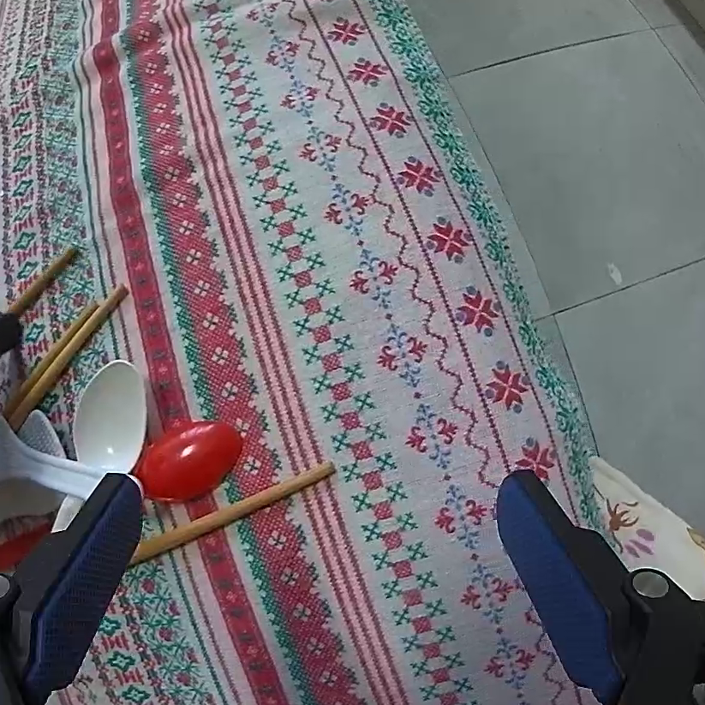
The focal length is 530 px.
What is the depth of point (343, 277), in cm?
19.9
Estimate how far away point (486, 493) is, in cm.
17.1
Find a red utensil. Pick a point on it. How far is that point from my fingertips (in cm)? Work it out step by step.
Where the fingertips would meet: at (326, 483), depth ≈ 12.9 cm
Red utensil: at (188, 463), depth ≈ 19.5 cm
Forward = object depth - fingertip depth = 19.5 - 12.9 = 6.6 cm
Right of the fingertips ≈ -5.3 cm
Down from the fingertips ≈ 1.2 cm
Straight-line distance = sqrt(forward^2 + right^2 + down^2) = sqrt(6.6^2 + (-5.3)^2 + 1.2^2) = 8.5 cm
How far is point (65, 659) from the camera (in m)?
0.07
